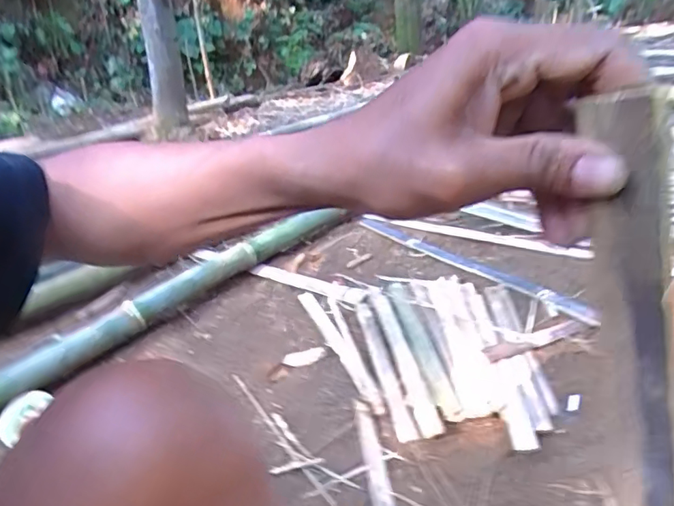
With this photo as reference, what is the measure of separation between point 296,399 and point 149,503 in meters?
0.704

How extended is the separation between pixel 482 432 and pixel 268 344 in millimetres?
471

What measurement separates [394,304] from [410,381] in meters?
0.250

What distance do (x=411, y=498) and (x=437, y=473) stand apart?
0.223 feet

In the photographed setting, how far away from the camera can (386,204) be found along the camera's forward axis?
21.2 cm

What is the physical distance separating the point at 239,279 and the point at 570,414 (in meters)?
0.817

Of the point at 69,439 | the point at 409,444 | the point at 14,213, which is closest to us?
the point at 69,439

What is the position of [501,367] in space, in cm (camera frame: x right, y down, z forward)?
(29.3, 20.6, 95.9)

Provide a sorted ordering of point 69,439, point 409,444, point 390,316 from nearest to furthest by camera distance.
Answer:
point 69,439 → point 409,444 → point 390,316

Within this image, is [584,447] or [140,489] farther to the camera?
[584,447]

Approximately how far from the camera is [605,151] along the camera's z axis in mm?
190

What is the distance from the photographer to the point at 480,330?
1052mm

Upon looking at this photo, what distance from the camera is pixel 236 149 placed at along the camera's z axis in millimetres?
254

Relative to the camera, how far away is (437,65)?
0.658ft

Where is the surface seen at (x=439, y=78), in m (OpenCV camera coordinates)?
(0.038, -0.065, 0.197)

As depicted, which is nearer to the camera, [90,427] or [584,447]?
[90,427]

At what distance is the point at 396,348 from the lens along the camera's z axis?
3.404ft

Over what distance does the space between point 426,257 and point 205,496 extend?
1.137 metres

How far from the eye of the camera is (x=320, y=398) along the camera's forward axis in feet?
3.112

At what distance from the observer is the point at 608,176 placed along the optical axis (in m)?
0.192

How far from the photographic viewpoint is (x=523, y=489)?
0.777 metres

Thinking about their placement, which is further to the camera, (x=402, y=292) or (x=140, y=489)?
(x=402, y=292)

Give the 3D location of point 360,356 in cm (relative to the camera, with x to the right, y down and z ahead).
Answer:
(4.4, 20.2, 102.5)
